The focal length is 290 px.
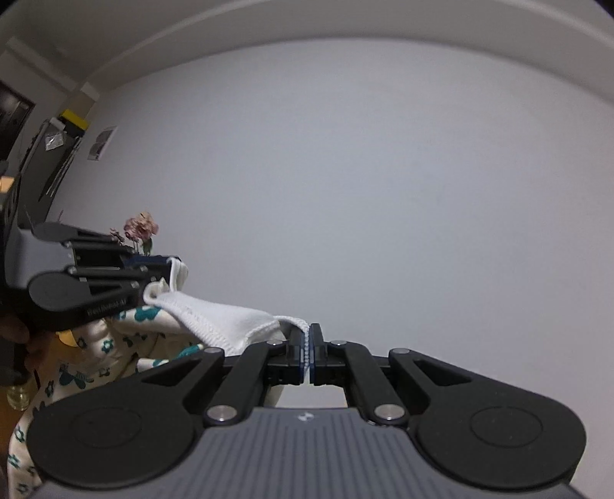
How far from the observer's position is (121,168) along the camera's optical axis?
147.0 centimetres

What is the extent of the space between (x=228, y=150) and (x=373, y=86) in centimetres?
64.9

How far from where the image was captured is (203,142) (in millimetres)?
1193

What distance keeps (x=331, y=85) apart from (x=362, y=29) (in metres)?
0.329

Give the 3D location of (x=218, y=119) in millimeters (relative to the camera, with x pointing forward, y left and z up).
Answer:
(1177, 435, 674)

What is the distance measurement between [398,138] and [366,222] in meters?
0.310

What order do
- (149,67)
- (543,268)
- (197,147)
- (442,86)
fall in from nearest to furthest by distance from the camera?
(543,268) → (442,86) → (197,147) → (149,67)

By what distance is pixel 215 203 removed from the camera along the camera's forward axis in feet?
3.591

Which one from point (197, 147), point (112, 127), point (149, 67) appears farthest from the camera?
point (112, 127)

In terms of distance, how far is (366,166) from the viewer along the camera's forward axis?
2.872 ft

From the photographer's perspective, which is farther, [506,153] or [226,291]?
[226,291]

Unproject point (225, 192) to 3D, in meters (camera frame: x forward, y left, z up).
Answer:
(1.085, 0.343, 0.282)

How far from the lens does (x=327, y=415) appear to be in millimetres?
57

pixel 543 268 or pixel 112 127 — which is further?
pixel 112 127

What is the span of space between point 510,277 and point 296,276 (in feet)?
2.146

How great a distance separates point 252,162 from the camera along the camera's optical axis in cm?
105.7

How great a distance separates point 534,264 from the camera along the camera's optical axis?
2.089 ft

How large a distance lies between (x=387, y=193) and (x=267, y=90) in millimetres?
742

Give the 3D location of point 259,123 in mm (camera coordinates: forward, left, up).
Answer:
(1077, 216, 582)

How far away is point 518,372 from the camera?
603 millimetres

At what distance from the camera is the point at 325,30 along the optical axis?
0.966 meters

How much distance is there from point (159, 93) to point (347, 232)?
1.646 metres
